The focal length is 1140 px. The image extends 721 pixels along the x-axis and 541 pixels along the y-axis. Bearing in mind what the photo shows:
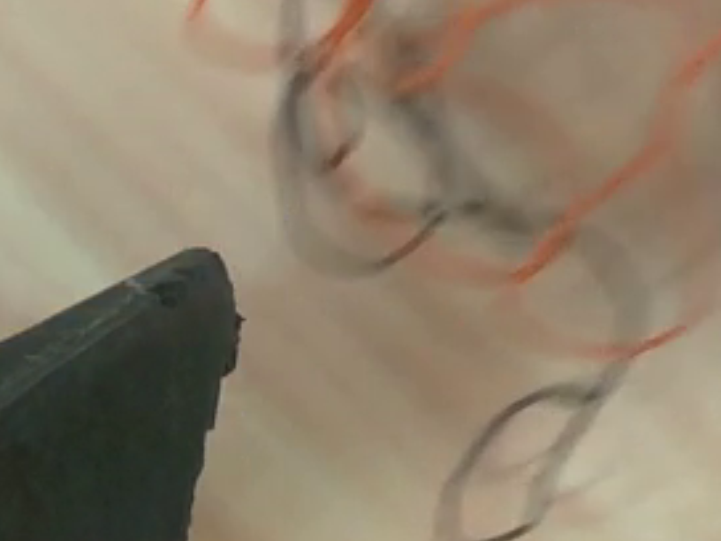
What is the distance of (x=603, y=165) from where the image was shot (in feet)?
0.75

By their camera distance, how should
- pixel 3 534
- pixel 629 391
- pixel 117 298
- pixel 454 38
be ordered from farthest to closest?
pixel 629 391, pixel 454 38, pixel 117 298, pixel 3 534

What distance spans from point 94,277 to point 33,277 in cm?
1.7

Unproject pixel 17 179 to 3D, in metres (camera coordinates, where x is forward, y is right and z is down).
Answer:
(0.285, -0.078, -0.022)

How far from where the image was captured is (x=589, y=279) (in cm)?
24.3

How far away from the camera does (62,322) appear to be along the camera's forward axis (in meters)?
0.13

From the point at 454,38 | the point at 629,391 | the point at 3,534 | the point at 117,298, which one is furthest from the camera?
the point at 629,391

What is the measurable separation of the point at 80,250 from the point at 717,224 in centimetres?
15.1

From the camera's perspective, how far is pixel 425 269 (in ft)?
0.84

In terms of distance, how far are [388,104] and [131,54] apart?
5.9cm

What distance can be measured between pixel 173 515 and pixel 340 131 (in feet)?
0.40

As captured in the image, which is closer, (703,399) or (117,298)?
(117,298)

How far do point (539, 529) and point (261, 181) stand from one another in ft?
0.35

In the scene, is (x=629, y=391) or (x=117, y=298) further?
(x=629, y=391)

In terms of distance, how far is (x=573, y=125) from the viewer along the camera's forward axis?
227 millimetres

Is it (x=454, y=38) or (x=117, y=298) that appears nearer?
(x=117, y=298)

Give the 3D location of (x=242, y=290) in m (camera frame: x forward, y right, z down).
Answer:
(0.277, -0.026, 0.004)

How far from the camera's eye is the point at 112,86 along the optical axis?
263mm

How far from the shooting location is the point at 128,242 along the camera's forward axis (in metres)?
0.28

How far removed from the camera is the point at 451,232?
249 millimetres

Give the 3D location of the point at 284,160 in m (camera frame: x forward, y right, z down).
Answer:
(0.256, -0.015, -0.024)

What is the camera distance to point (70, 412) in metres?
0.12

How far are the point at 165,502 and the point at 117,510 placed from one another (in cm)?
1.3
